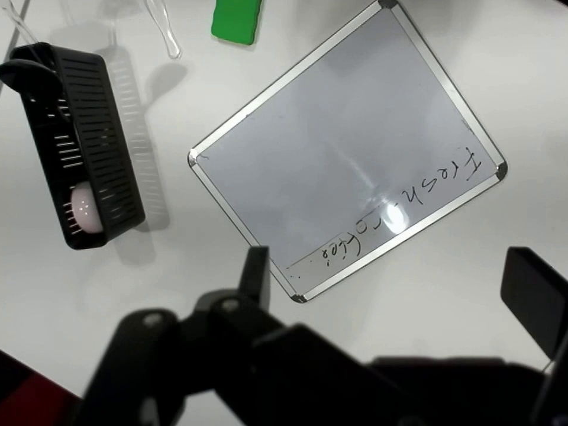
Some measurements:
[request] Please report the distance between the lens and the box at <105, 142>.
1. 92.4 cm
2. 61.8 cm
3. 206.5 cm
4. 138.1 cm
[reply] 2
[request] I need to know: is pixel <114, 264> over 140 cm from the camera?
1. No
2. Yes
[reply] 1
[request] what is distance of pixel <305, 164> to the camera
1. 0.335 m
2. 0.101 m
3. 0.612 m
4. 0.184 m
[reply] 3
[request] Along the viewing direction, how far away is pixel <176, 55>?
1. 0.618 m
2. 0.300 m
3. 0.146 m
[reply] 1
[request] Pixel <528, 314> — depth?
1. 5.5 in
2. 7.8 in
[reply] 1
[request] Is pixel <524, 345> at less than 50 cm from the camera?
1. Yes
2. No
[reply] 2
